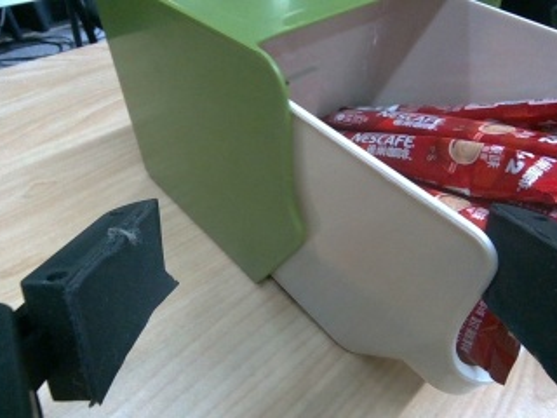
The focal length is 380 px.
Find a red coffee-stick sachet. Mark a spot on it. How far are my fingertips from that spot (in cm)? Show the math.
Where the fingertips would meet: at (317, 234), depth ≈ 11.4 cm
Red coffee-stick sachet: at (484, 169), depth ≈ 15.1 cm
Ahead = object depth − fingertip depth = 15.1 − 11.4 = 3.7 cm
Right of the fingertips ≈ 7.1 cm
Down from the fingertips ≈ -2.3 cm
Distance = √(ahead² + right² + down²) = √(3.7² + 7.1² + (-2.3)²) = 8.3 cm
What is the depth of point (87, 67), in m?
0.367
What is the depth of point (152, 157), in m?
0.230
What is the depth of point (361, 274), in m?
0.125
